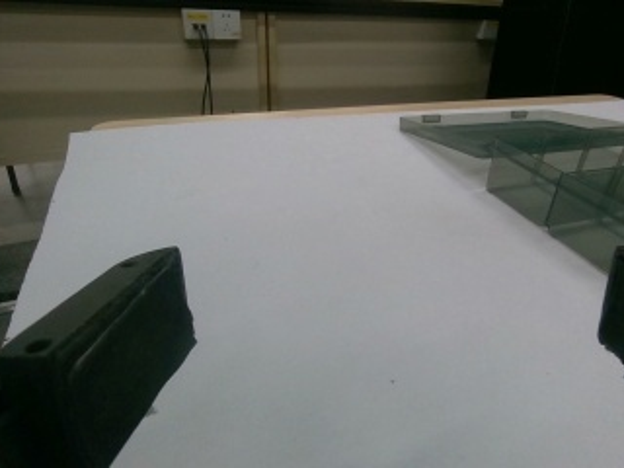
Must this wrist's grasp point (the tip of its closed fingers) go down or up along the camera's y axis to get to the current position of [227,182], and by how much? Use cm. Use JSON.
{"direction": "up", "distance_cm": 4.3}

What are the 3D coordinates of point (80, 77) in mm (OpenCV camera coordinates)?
(-642, -439, 1232)

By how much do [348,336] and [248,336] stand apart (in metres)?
0.042

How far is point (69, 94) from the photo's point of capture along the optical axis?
124.3cm

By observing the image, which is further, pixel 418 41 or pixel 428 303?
pixel 418 41

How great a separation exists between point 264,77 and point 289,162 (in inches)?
46.30

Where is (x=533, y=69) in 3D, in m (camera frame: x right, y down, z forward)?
(0.728, -0.543, 1.321)

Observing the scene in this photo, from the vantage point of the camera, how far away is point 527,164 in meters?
0.258

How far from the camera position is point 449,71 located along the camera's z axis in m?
1.606

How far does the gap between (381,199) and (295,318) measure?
5.00 inches

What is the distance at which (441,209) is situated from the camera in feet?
0.906

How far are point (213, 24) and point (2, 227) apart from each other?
880 millimetres

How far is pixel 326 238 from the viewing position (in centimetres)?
24.6

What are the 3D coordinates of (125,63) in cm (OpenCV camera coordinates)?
(-53.0, -49.0, 125.4)

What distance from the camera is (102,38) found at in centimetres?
120.5

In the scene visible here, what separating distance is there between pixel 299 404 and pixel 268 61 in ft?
4.577

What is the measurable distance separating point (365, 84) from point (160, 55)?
69.4cm

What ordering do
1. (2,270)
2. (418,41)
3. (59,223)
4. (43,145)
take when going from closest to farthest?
1. (59,223)
2. (2,270)
3. (43,145)
4. (418,41)

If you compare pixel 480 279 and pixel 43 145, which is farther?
pixel 43 145

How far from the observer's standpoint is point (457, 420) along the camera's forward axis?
0.146m

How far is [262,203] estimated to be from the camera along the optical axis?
279 millimetres

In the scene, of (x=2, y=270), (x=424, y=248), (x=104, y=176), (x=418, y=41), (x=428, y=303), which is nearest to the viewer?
(x=428, y=303)

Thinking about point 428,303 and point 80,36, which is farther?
point 80,36

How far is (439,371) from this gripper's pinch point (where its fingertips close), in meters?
0.078

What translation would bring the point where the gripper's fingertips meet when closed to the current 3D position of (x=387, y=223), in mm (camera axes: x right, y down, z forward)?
(26, -13, 149)

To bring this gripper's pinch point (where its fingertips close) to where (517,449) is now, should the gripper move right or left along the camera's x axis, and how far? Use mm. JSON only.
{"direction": "right", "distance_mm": 49}

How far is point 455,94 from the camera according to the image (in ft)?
5.468
